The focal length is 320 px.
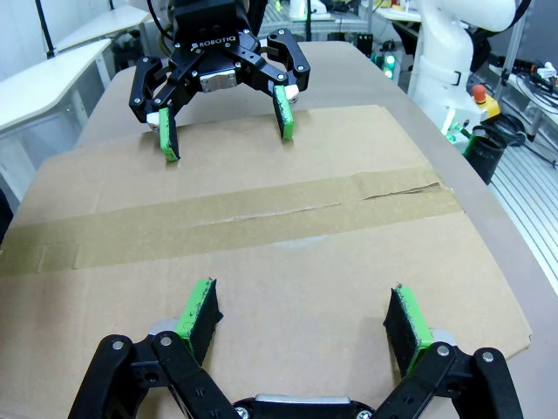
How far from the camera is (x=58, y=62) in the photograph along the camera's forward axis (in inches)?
34.94

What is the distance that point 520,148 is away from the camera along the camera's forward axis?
642 millimetres

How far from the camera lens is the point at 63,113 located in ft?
2.890

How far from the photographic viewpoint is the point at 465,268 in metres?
0.157

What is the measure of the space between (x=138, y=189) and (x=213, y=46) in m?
0.141

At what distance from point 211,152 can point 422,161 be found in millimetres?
162

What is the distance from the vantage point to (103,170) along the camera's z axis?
0.766 ft

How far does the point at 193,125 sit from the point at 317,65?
433 mm

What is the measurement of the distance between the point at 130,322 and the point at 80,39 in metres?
1.687

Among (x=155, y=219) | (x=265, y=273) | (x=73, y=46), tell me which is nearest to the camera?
(x=265, y=273)

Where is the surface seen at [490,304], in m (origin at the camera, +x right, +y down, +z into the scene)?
(0.115, 0.049, 0.141)

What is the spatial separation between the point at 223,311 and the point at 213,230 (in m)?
0.054

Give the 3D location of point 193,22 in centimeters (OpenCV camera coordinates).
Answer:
(-7.2, -16.1, 22.5)

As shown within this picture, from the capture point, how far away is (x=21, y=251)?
0.582 ft

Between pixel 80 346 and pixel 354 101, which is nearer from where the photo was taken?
pixel 80 346

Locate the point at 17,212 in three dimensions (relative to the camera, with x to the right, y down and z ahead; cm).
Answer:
(-22.6, -0.1, 20.7)

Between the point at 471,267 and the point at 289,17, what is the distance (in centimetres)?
162.1

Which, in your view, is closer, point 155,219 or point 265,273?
point 265,273

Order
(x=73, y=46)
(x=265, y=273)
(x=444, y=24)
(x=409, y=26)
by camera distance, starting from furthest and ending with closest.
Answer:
(x=409, y=26) → (x=73, y=46) → (x=444, y=24) → (x=265, y=273)

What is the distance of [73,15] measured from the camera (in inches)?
59.79

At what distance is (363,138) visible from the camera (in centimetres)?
24.2

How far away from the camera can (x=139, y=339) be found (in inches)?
5.45
